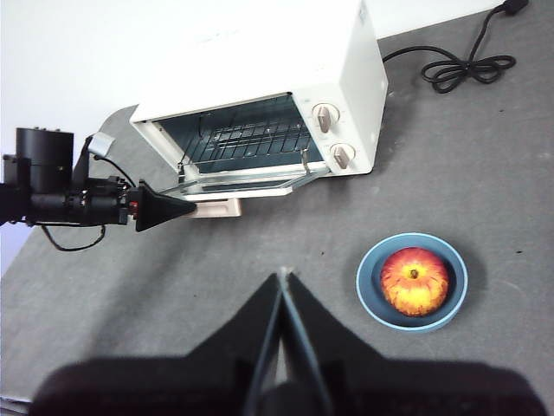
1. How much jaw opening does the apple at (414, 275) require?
72 mm
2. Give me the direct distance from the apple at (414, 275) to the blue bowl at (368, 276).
61 mm
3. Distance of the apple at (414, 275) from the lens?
440 mm
